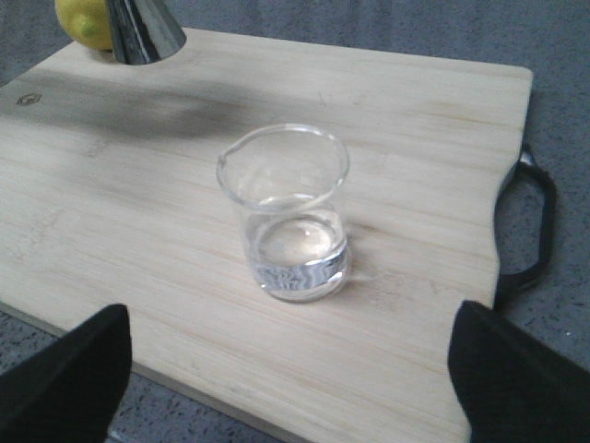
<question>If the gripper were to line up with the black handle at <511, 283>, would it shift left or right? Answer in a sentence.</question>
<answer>The lateral correction needed for the black handle at <511, 283> is to the right.</answer>
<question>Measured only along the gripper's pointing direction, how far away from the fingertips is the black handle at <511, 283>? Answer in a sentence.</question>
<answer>Counting only the direction the gripper points, the black handle at <511, 283> is ahead of the jaw tips by 0.074 m.</answer>
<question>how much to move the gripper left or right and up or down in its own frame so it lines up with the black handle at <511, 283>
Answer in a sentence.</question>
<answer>The alignment correction needed for the black handle at <511, 283> in the gripper frame is 0.093 m right and 0.028 m down.</answer>
